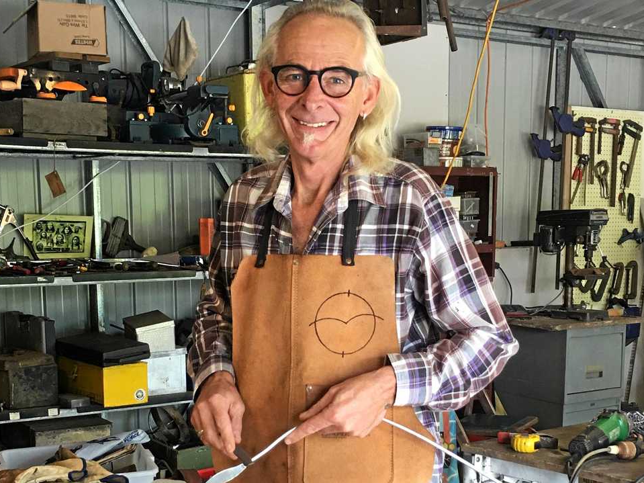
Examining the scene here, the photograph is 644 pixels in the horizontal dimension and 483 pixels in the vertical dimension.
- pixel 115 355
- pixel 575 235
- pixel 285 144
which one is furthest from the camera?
pixel 575 235

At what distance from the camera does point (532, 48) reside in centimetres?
566

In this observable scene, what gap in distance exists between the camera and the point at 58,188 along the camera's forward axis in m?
3.89

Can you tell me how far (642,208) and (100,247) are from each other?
4149 mm

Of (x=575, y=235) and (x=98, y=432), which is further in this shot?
(x=575, y=235)

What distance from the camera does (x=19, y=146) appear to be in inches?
131

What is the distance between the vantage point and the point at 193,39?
392 cm

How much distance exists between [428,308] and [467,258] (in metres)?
0.11

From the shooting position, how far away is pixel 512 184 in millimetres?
5609

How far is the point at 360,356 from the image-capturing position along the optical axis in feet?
4.38

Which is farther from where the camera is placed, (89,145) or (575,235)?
(575,235)

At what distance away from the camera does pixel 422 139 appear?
457 centimetres

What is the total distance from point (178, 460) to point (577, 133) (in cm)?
357

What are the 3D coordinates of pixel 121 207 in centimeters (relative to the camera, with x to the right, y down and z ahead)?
(-105, -18, 417)

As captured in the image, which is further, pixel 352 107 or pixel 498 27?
pixel 498 27

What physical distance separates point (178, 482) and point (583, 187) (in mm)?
3876

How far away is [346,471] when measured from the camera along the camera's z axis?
1336 millimetres

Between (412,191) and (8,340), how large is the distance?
2.99 m

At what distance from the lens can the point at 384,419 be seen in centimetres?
131

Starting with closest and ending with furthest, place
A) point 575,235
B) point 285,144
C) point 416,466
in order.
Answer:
point 416,466 → point 285,144 → point 575,235

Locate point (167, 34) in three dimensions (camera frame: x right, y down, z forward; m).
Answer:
(-0.82, -1.09, 4.23)

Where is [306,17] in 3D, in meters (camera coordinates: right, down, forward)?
(-0.03, -0.39, 1.40)

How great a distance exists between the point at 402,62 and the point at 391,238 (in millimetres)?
3628
